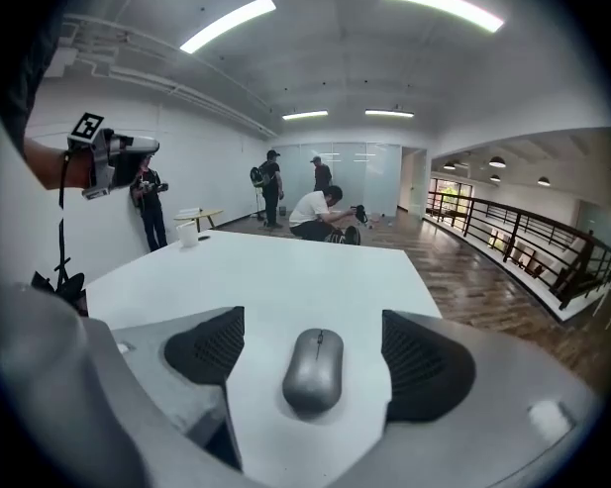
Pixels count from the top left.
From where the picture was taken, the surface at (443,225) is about 123.8 in away.
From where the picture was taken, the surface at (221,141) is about 112.1 in away.
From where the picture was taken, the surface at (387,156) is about 147.7 in away.
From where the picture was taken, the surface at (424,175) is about 143.0 in away.
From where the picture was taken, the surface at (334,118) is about 147.3 in away.
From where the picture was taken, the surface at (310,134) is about 162.5 in away.
